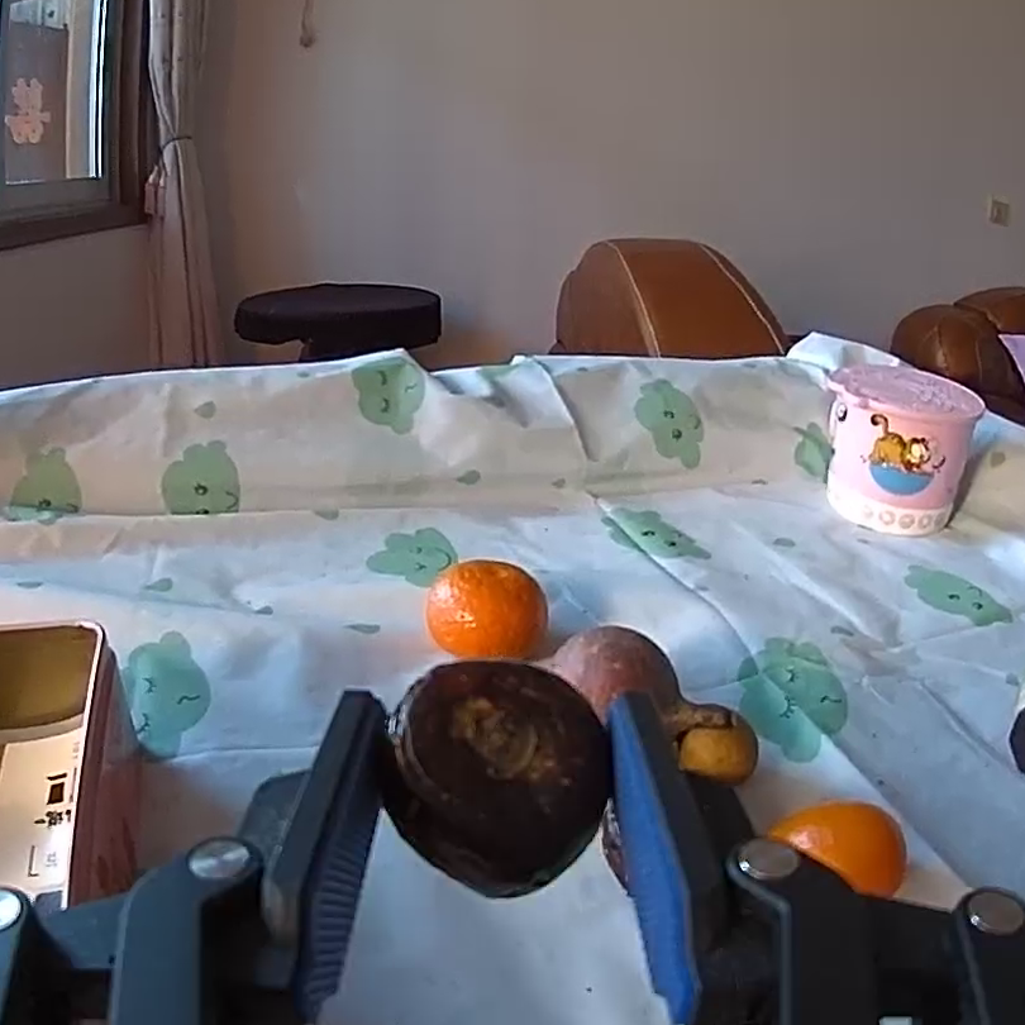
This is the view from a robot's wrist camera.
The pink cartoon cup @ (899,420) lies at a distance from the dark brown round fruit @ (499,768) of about 38.1 cm.
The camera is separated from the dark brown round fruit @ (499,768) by 10.3 cm.
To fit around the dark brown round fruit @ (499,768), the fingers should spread 3.2 cm.
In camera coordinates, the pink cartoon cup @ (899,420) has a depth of 39.5 cm.
